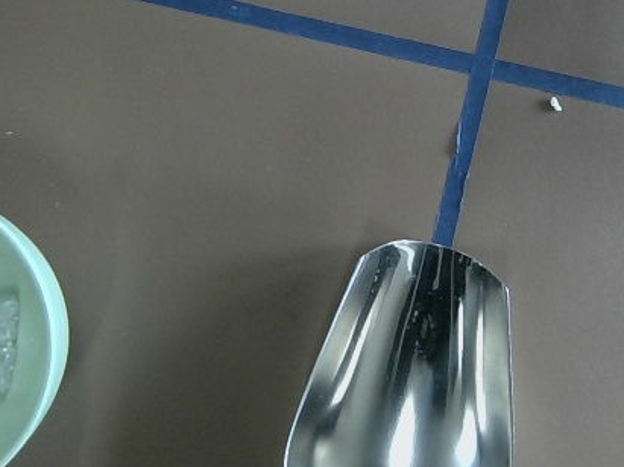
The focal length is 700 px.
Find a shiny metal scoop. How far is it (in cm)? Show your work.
Position in the image: (397, 457)
Endpoints: (305, 391), (510, 442)
Apparent size = sqrt((510 - 305)**2 + (442 - 391)**2) = 211 px
Real size ~ 9.5 cm
Depth = focal length * real size / apparent size = 700 * 9.5 / 211 = 31.5 cm
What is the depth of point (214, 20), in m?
0.339
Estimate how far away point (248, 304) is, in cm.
33.9
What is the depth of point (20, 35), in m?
0.339
